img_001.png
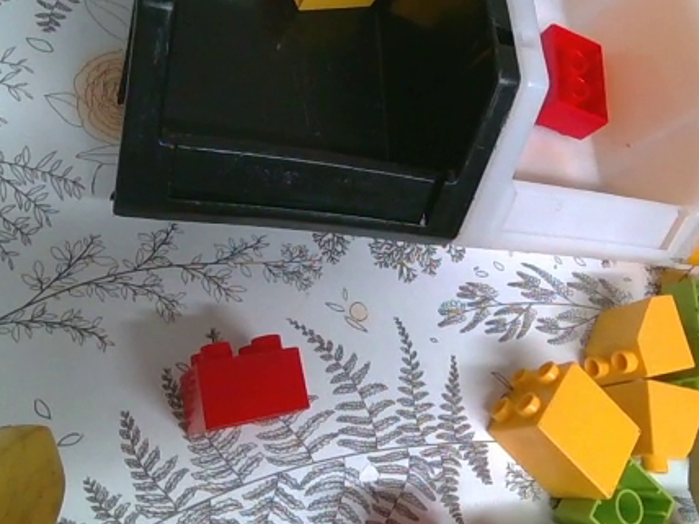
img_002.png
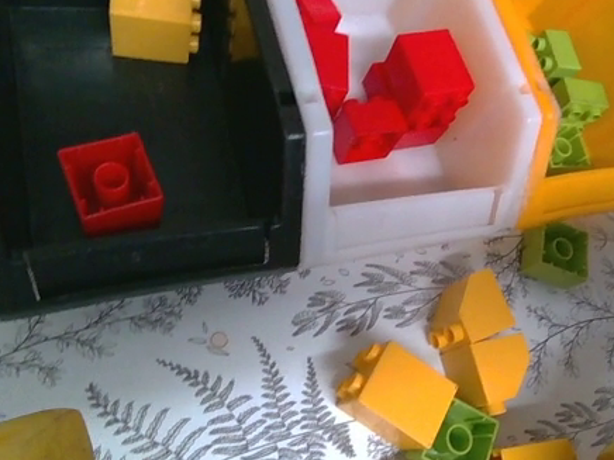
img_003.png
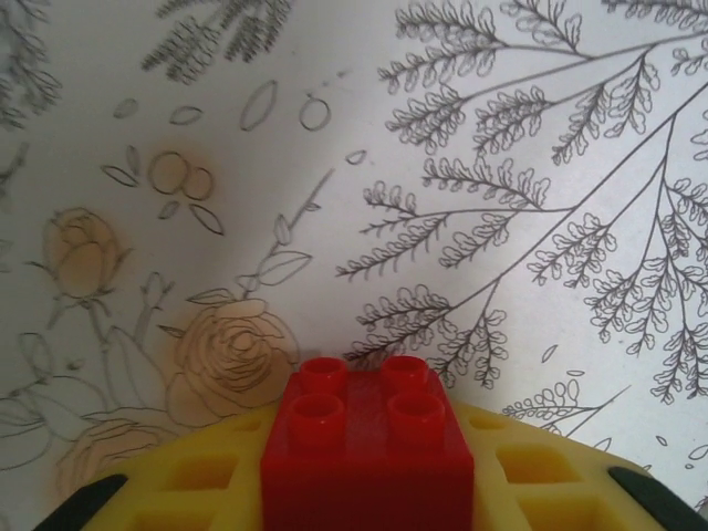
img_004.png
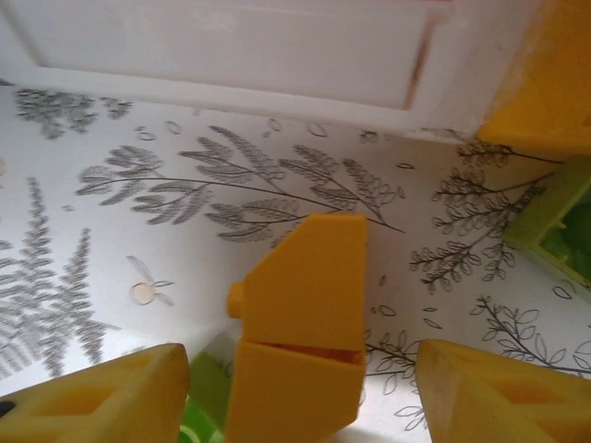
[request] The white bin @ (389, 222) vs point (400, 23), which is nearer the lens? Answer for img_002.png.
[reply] white bin @ (389, 222)
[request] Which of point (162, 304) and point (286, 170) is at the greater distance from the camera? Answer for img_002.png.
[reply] point (162, 304)
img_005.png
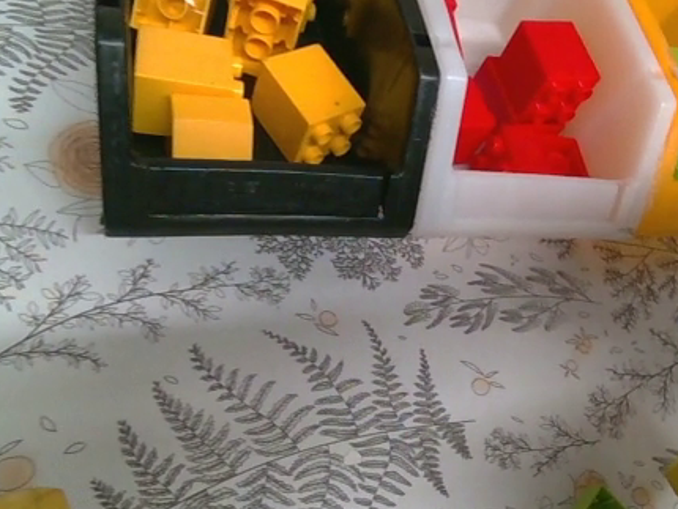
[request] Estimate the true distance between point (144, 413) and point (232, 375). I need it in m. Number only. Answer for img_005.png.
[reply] 0.035
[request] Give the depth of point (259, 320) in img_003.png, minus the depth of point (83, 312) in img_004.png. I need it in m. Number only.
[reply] -0.036
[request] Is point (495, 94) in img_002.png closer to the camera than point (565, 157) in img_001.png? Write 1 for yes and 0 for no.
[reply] 1
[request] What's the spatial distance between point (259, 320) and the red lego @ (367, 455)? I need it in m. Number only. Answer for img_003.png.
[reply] 0.041
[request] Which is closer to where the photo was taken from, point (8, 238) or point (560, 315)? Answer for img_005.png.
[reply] point (8, 238)
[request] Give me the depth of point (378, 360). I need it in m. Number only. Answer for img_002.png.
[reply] 0.240
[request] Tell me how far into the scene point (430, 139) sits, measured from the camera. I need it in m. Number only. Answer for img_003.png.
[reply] 0.087
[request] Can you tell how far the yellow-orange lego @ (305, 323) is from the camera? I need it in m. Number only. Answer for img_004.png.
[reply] 0.084
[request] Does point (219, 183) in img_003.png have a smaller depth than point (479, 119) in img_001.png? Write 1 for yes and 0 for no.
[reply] 1
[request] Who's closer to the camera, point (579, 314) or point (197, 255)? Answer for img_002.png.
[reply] point (197, 255)
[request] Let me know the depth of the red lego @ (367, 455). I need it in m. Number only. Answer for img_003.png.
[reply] 0.064
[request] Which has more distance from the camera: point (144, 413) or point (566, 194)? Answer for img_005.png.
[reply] point (566, 194)
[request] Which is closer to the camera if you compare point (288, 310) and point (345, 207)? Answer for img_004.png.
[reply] point (288, 310)
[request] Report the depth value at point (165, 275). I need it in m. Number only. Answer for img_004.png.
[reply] 0.123
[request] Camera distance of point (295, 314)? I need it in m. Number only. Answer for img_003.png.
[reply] 0.093
